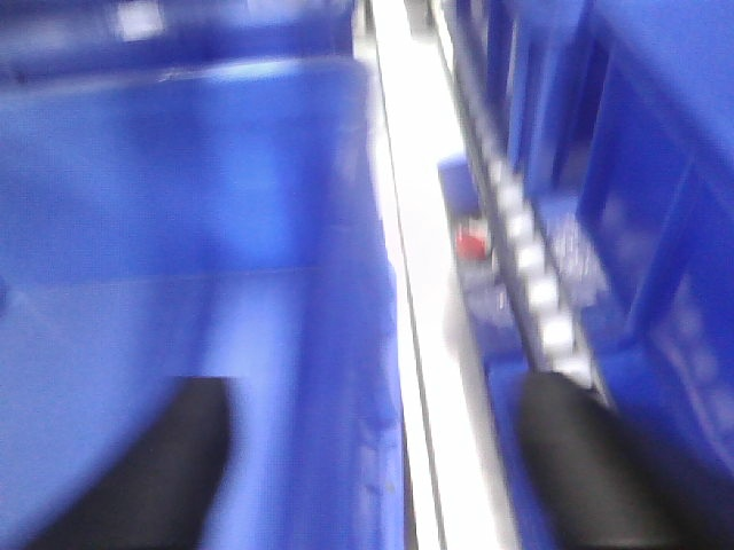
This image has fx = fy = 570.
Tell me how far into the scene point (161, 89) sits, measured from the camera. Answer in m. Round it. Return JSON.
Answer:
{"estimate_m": 0.31}
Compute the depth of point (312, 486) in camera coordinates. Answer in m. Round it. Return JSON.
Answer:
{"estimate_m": 0.17}
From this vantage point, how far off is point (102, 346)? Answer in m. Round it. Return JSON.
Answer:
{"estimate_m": 0.40}
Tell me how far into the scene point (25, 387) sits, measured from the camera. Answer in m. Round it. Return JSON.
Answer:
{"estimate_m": 0.39}
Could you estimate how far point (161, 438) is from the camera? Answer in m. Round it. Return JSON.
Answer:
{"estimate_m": 0.09}
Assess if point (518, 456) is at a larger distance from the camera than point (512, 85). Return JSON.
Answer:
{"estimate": false}
